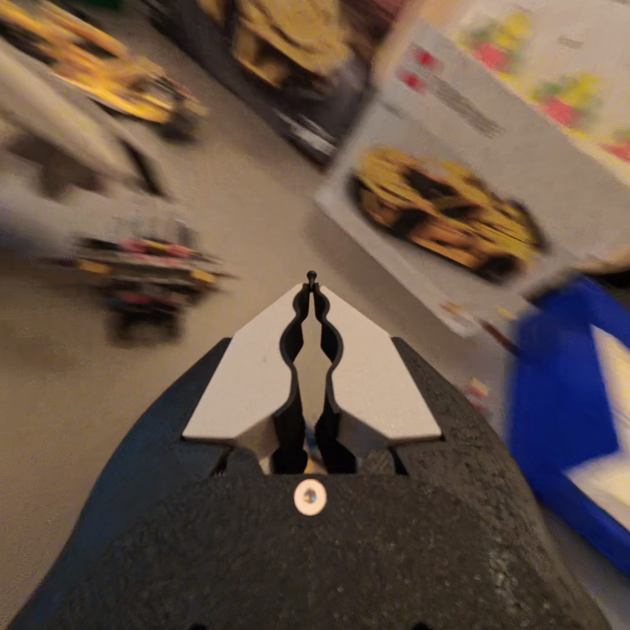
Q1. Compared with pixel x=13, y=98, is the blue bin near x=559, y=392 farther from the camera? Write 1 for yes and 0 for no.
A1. 1

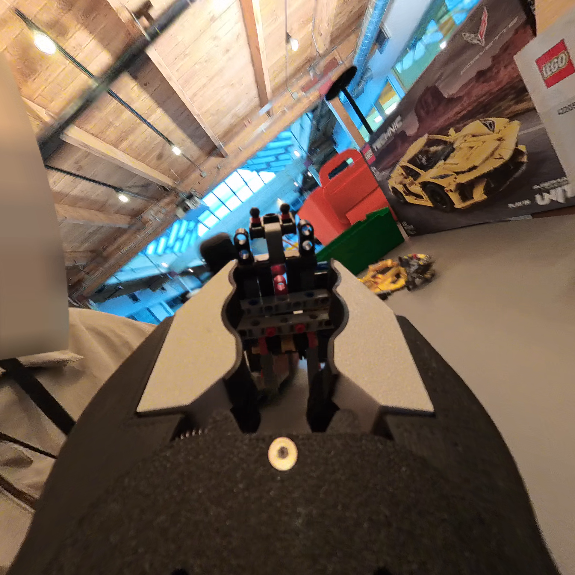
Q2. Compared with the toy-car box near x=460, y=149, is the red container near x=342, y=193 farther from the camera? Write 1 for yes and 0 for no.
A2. 1

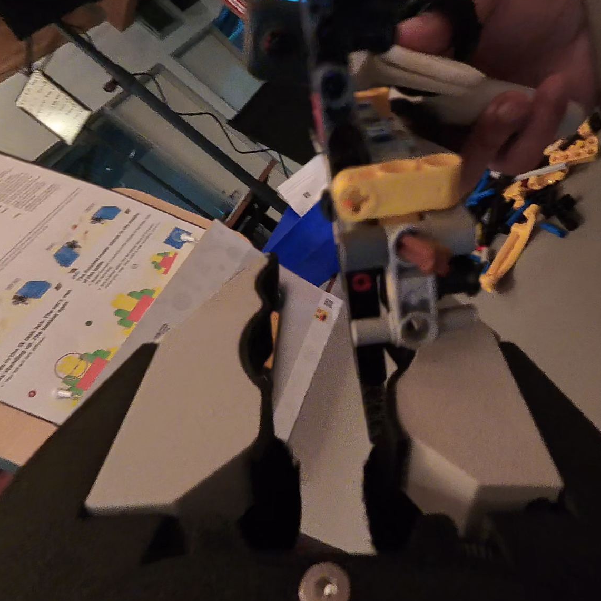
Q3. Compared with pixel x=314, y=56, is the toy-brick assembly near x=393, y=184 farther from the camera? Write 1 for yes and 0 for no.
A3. 0

